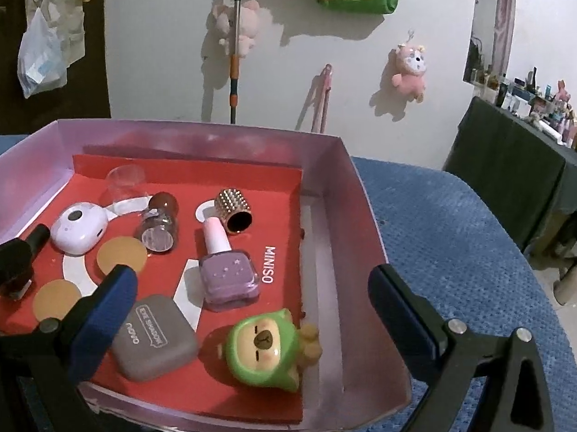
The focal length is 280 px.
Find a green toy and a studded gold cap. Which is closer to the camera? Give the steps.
Green toy: pixel (267, 350), depth ≈ 11.4 cm
Studded gold cap: pixel (232, 206), depth ≈ 21.7 cm
Compare the depths: 11.4 < 21.7
Answer: green toy
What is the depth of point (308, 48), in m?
1.064
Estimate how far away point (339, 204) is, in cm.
21.1
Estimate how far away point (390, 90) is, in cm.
110.2
